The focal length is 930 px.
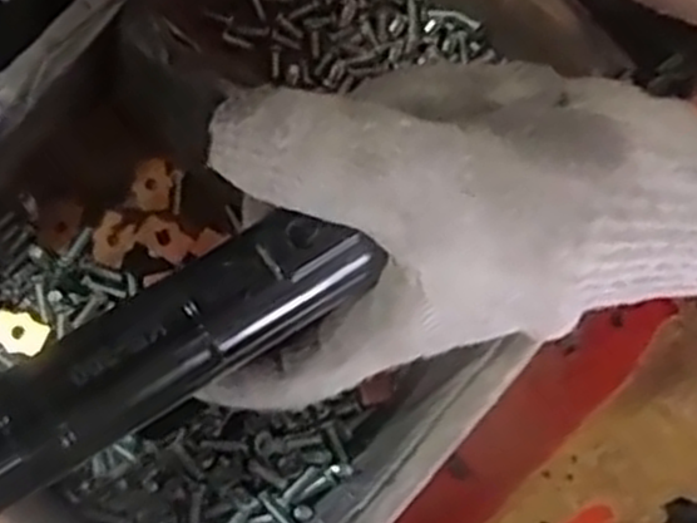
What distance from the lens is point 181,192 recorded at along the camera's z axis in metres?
0.327

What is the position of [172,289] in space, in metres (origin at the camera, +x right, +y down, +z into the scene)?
(-0.045, 0.007, 0.234)

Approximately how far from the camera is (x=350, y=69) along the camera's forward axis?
34.5cm

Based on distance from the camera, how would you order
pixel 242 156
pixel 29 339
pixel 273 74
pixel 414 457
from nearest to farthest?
pixel 242 156 → pixel 414 457 → pixel 29 339 → pixel 273 74

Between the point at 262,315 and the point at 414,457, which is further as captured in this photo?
the point at 414,457

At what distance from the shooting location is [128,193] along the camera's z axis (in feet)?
1.076

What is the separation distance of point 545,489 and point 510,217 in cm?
13.3

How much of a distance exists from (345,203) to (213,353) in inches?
1.94

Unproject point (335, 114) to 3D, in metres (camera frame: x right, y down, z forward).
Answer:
(-0.004, -0.035, 0.224)

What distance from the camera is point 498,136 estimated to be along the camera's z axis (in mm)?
229

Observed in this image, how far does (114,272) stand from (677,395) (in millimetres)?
199

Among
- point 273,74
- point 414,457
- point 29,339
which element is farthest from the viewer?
point 273,74

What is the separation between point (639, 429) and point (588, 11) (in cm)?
14.2

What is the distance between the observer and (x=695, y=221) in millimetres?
246

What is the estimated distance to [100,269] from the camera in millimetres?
316

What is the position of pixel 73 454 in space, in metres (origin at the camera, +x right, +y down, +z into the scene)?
(-0.066, 0.047, 0.218)

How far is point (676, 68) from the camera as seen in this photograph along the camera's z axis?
1.021 ft

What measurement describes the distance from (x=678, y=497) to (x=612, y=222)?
0.458ft

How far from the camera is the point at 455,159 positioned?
0.224m

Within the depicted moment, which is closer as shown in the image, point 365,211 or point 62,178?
point 365,211

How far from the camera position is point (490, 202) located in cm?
22.7

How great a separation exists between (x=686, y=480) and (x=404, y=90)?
0.177 meters

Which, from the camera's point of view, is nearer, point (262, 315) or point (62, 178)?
point (262, 315)
